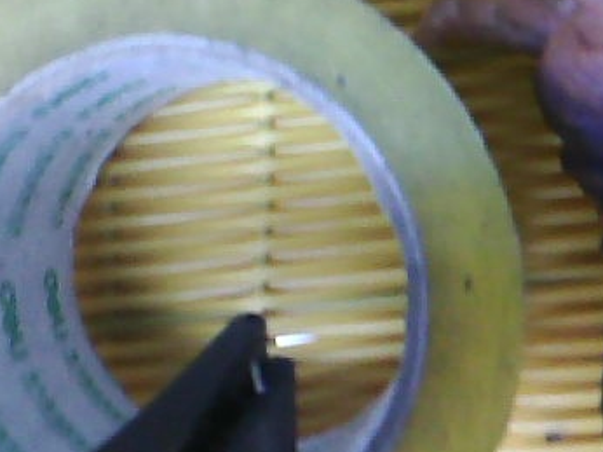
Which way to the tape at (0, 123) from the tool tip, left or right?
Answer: Left.
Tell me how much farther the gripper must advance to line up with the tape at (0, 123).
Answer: 3.0 centimeters.
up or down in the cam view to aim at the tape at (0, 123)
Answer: Up.
